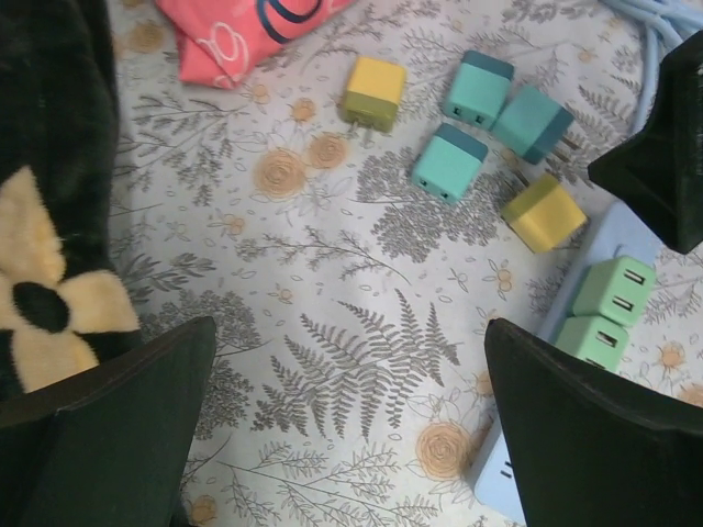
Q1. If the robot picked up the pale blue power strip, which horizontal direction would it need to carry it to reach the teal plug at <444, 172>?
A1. left

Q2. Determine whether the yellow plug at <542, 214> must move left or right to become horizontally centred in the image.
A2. left

